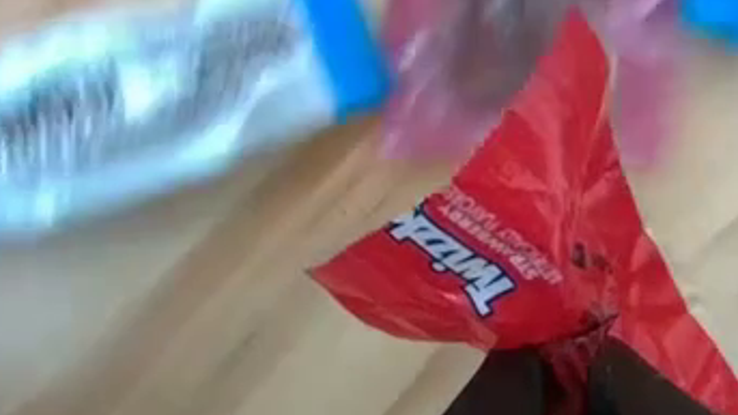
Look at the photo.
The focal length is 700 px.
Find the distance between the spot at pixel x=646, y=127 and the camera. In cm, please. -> 15.7
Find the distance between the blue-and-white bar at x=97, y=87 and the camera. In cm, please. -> 13.6
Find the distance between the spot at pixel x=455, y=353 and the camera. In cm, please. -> 17.2
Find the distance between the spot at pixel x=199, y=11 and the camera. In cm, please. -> 13.4
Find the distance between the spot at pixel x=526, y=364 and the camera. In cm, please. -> 8.9
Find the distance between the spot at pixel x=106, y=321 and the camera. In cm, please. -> 15.9
